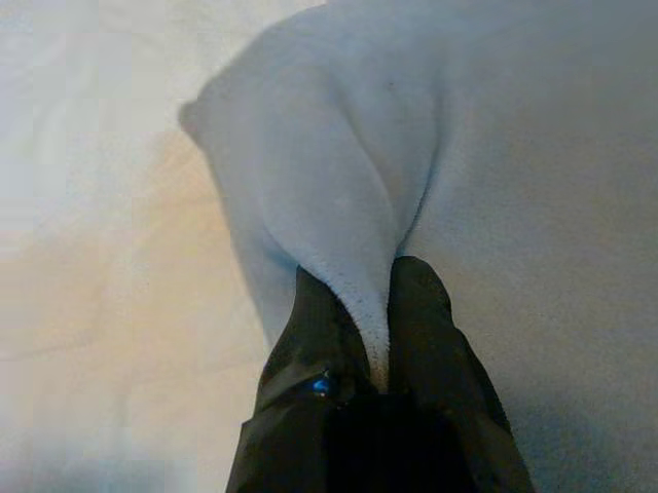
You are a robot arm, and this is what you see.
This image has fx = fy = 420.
1. Need depth of the point at (65, 47) from the camera.
roughly 0.378 m
2. Need depth of the point at (80, 202) from the camera.
roughly 0.291 m
3. Need depth of the point at (227, 337) from the camera.
roughly 0.237 m
4. Need depth of the point at (427, 339) from the camera.
roughly 0.064 m
5. Need depth of the point at (196, 362) from the camera.
roughly 0.232 m
6. Need depth of the point at (358, 229) from the camera.
roughly 0.086 m
7. I'd like the distance from the camera to the point at (96, 69).
roughly 0.362 m
